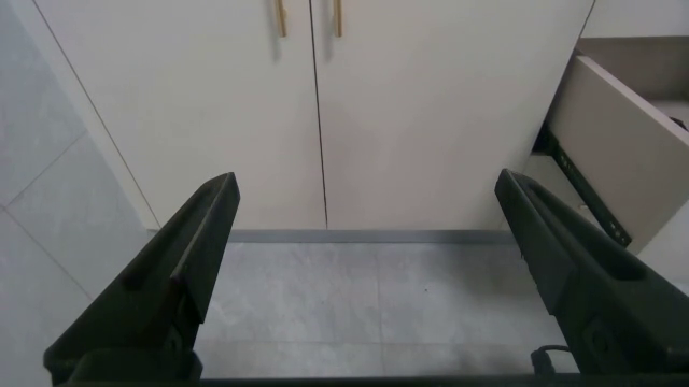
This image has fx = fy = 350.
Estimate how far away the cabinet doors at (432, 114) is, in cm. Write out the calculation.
Physical span ≈ 40.7 cm
Opposite edges: (320, 114), (545, 114)
Span in the image = 545 − 320 = 225 px
Distance = focal length × physical span ÷ span in the image = 350 × 40.7 ÷ 225 = 63.3 cm
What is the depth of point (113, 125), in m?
0.645
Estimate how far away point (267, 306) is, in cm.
82.8
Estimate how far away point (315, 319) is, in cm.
80.7
